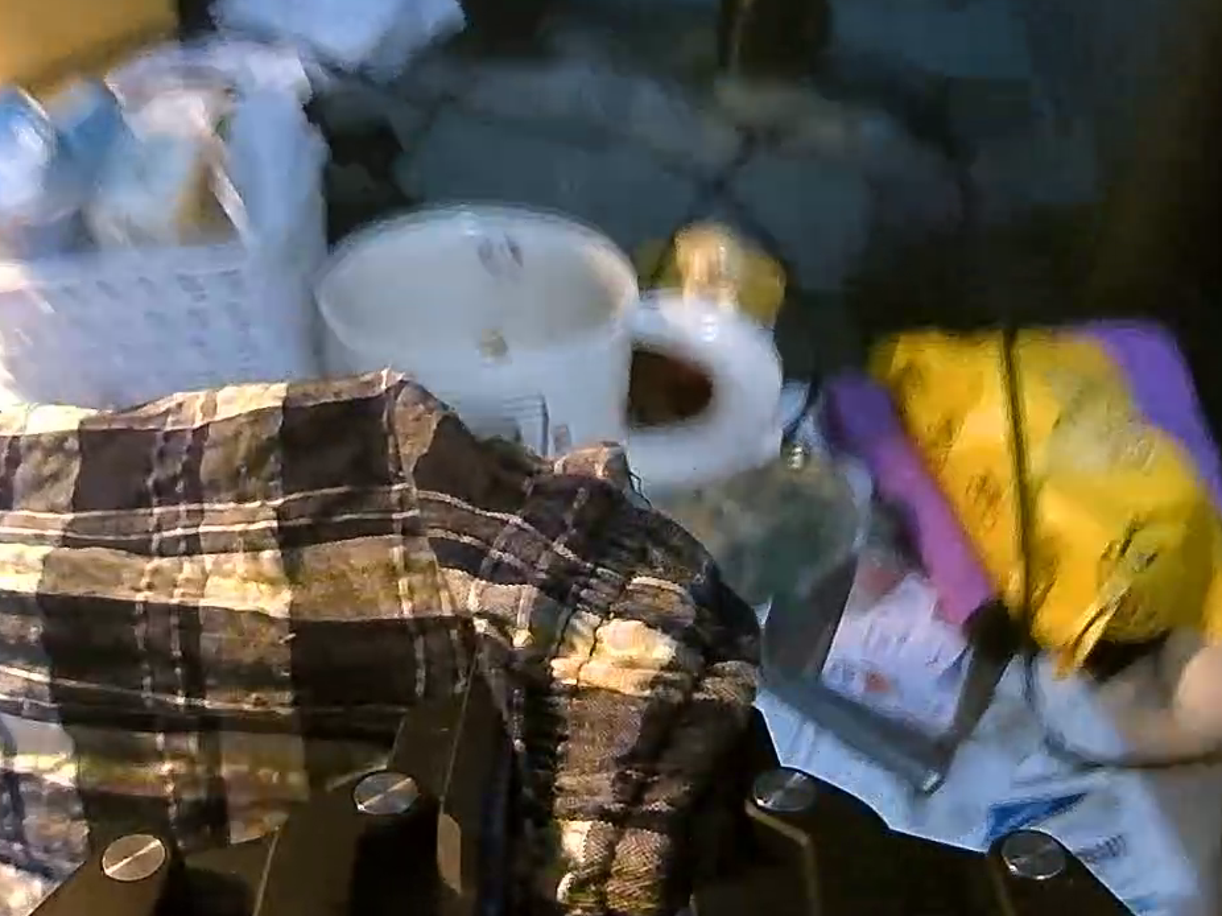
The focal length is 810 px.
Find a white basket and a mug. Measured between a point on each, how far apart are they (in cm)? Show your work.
White basket: at (122, 327), depth ≈ 17.7 cm
Mug: at (517, 316), depth ≈ 22.9 cm
Gap in the image plane ≈ 9.6 cm
Depth gap = 22.9 - 17.7 = 5.2 cm
Distance = √(gap in the image plane² + depth gap²) = √(9.6² + 5.2²) = 10.9 cm
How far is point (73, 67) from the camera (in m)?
0.208
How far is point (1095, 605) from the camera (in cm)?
19.1
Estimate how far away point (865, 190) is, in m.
0.311
